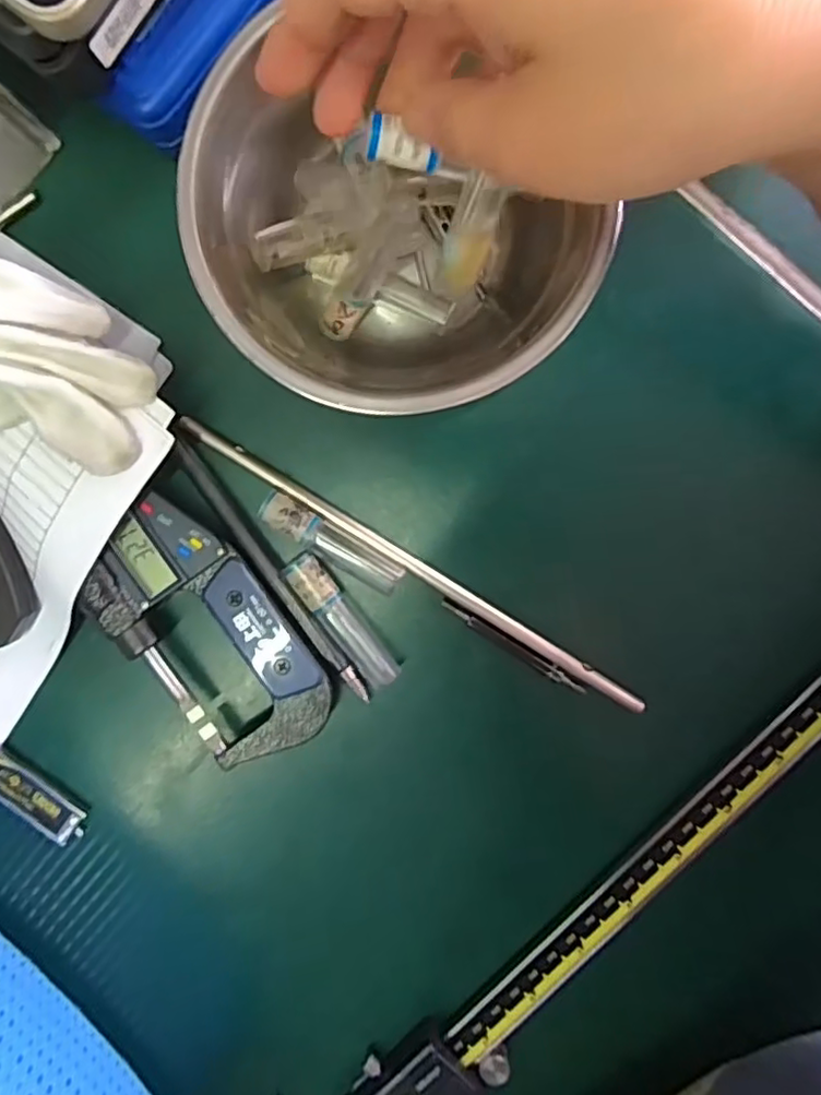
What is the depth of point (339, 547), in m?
0.249
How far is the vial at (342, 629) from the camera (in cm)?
25.9
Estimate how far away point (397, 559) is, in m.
0.255
